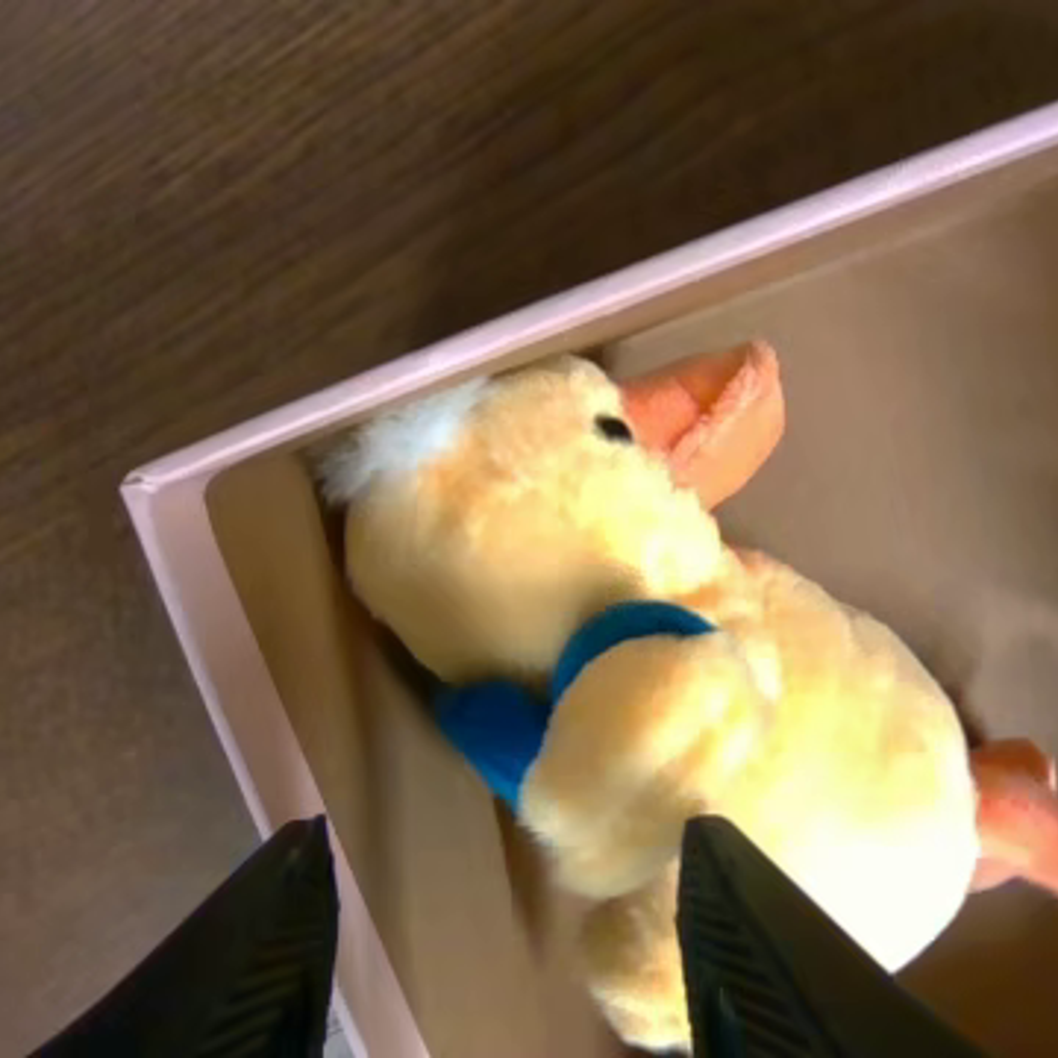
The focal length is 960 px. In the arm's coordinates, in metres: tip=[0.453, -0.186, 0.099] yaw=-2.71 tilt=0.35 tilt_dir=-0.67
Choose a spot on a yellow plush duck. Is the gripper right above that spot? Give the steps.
Yellow plush duck: pixel (677, 689)
Spot straight below the gripper: (533, 790)
Error right in the picture: about 0.017 m
Error up in the picture: about 0.013 m
Picture right, in the arm's axes = (cos(yaw), sin(yaw)) = (cos(-2.71), sin(-2.71)) = (-0.908, -0.418)
Picture up, in the arm's axes = (-sin(yaw), cos(yaw)) = (0.418, -0.908)
Move = error right * picture right + error up * picture up = 0.017 * (-0.908, -0.418) + 0.013 * (0.418, -0.908) = (-0.010, -0.019) m
New position = tip + move = (0.453, -0.186) + (-0.010, -0.019) = (0.443, -0.205) m
Distance to move = sqrt((-0.010)^2 + (-0.019)^2) = 0.021 m
Lined up (within 0.02 m)? 0.021 >= 0.02, so no
